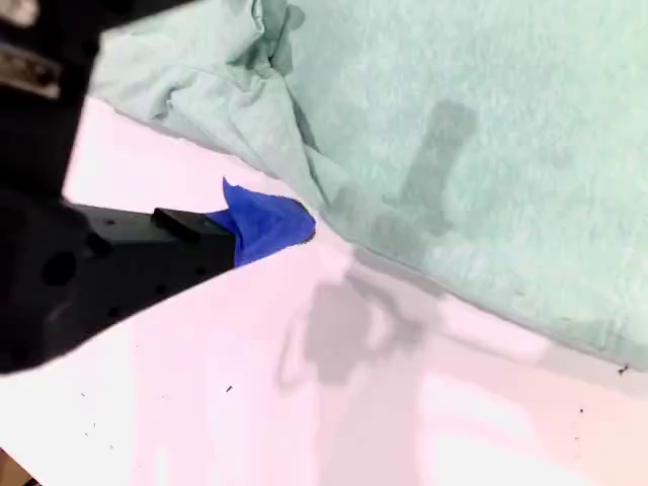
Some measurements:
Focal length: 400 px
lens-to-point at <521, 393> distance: 13 centimetres
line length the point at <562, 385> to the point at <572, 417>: 1 centimetre
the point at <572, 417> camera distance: 12 centimetres
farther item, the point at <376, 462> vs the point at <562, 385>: the point at <376, 462>
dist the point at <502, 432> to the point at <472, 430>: 1 centimetre
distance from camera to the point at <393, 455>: 16 centimetres
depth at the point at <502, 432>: 13 centimetres
